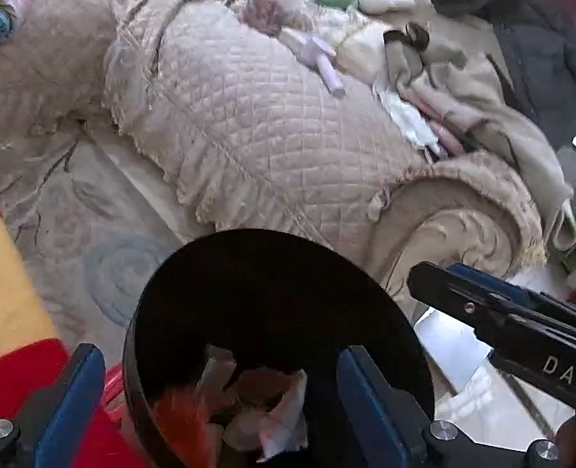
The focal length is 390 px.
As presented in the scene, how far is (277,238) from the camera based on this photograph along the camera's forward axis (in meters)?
0.291

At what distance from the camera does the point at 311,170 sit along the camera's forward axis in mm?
683

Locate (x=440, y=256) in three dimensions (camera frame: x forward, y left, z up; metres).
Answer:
(0.597, -0.246, -0.033)

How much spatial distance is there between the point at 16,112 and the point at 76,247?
44.1 centimetres

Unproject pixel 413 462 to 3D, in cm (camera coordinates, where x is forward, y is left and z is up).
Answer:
(6.9, -2.8, -4.6)

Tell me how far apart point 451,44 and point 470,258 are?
73.9 cm

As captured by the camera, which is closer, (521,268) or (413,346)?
(413,346)

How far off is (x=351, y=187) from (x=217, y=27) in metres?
0.565

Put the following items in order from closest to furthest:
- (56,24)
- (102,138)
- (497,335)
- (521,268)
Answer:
(497,335)
(521,268)
(56,24)
(102,138)

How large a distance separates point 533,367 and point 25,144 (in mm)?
1146

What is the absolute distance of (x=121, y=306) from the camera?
0.711 metres

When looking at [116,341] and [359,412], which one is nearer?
[359,412]

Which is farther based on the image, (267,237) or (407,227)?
(407,227)

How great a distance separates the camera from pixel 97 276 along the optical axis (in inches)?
28.77

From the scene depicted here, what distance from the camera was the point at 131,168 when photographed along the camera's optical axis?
99.2cm

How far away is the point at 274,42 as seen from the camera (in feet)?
3.055

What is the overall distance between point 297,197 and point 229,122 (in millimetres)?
224

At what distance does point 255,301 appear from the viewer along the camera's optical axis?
32.9cm

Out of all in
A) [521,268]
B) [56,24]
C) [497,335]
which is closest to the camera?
[497,335]

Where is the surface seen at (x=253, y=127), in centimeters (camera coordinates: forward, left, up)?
(74.1, 6.2, 20.7)

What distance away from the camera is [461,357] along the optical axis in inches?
30.14

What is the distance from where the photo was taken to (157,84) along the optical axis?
2.925 feet

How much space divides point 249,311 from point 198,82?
0.647m
